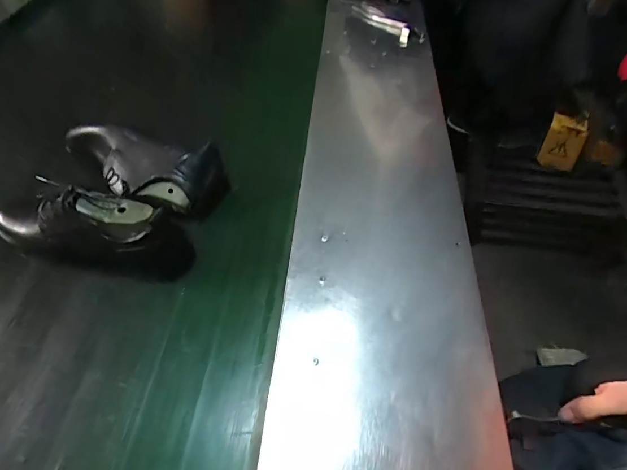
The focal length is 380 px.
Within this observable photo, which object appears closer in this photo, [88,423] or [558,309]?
[88,423]

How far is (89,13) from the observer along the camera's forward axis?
1.403m

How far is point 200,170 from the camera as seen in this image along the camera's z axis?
1.769 ft

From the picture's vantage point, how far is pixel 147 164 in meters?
0.525

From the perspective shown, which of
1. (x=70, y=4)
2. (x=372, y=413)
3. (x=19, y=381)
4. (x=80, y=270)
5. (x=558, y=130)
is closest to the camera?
(x=372, y=413)

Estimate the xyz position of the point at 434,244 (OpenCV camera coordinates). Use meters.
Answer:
(0.152, 0.012, 0.483)

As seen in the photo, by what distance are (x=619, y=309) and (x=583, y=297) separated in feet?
0.372

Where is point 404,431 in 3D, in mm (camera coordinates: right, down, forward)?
(82, 178, 348)

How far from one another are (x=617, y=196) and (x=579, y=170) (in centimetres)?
16.9

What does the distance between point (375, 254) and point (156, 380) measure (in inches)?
11.36

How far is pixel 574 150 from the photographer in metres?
1.157

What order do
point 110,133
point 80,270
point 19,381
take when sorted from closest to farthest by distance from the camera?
point 19,381 → point 80,270 → point 110,133

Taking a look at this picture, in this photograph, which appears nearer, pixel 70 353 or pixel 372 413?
pixel 372 413

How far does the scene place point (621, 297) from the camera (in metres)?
1.302

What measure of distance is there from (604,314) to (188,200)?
4.712 feet

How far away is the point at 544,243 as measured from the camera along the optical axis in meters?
1.332

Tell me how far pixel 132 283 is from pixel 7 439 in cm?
19.0

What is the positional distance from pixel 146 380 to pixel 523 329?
1.332 m

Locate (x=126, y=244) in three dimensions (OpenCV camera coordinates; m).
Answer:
(-0.216, 0.011, 0.445)

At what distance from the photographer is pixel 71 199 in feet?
1.427

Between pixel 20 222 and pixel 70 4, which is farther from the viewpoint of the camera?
pixel 70 4

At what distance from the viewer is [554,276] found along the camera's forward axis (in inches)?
53.03

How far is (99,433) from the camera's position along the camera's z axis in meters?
0.387
